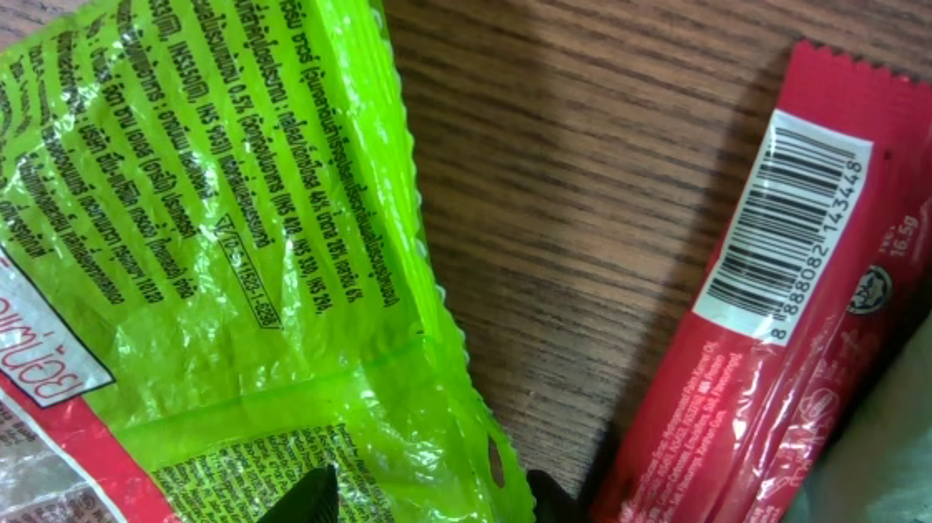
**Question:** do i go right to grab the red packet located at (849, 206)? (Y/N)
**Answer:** Y.

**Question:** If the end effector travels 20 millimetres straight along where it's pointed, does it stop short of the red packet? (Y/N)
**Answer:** N.

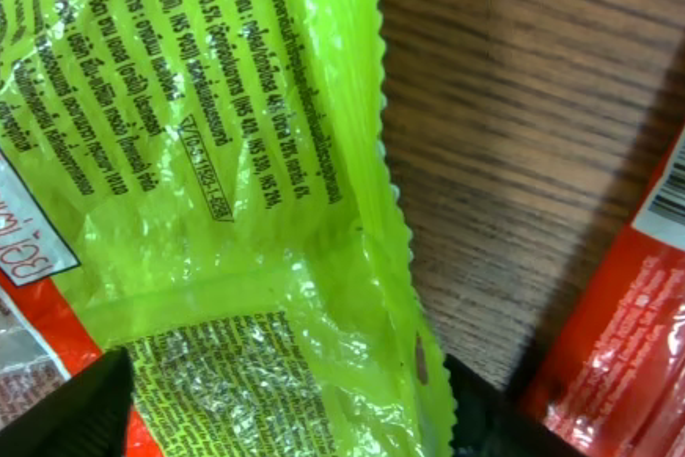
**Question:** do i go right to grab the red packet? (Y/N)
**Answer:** Y.

